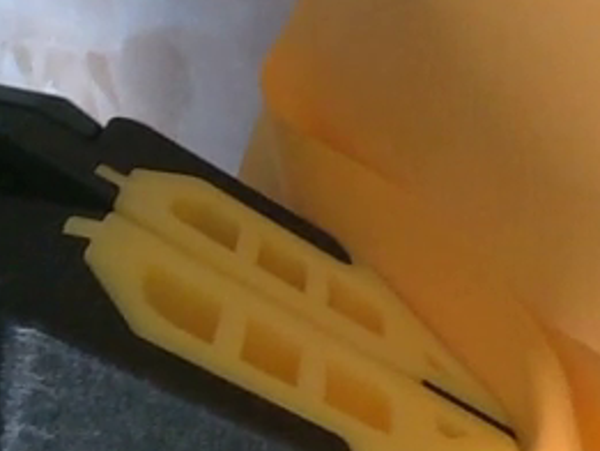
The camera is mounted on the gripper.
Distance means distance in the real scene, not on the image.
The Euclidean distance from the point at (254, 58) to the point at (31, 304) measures 3 inches.
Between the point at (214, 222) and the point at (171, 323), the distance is 1 inch.
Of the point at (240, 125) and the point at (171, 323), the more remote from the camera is the point at (240, 125).
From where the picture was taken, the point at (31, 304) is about 3 inches away.
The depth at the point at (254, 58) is 6 inches.
